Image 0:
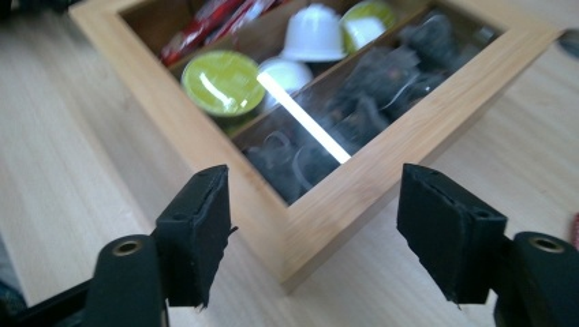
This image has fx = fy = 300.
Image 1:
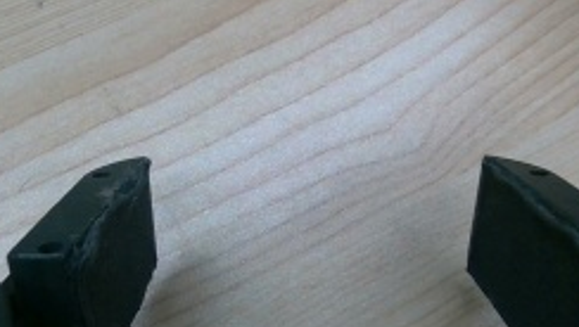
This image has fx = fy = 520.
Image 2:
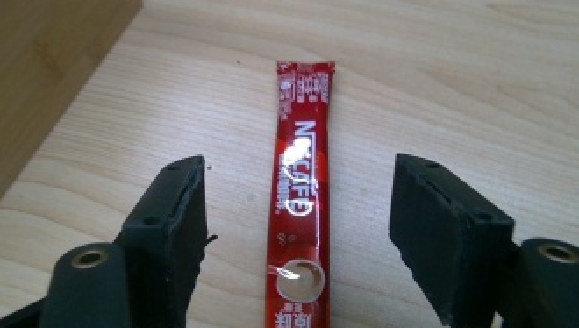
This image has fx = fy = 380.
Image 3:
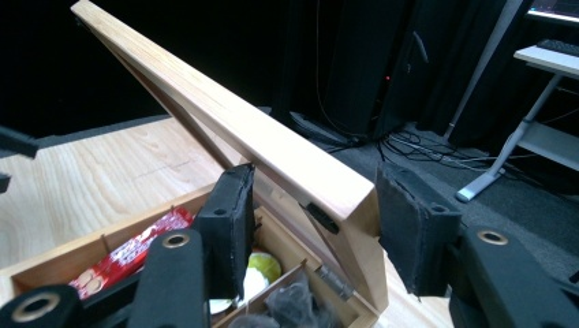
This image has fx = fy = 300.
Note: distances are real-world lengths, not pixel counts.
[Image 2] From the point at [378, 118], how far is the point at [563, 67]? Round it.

Roughly 9 centimeters

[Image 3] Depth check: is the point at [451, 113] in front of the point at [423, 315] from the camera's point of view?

No

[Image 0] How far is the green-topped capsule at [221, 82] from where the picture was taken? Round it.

Roughly 19 centimeters

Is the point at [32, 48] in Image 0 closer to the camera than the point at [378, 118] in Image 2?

No

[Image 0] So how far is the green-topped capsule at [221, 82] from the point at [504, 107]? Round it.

Roughly 25 centimeters

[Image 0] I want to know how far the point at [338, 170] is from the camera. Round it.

Roughly 15 centimeters

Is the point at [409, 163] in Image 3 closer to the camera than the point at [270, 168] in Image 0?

No

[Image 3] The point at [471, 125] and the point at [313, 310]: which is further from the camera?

The point at [471, 125]

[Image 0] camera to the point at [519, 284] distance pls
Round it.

Roughly 6 centimeters

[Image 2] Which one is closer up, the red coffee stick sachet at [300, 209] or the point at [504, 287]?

The point at [504, 287]

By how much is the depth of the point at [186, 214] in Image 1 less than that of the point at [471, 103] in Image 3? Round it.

171 centimeters

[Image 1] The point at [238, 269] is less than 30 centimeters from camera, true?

Yes

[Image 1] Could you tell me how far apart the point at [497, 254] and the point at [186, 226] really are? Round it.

Roughly 6 centimeters

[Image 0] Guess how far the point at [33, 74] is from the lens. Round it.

Roughly 29 centimeters

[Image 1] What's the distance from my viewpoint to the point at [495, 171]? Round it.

Roughly 9 centimeters

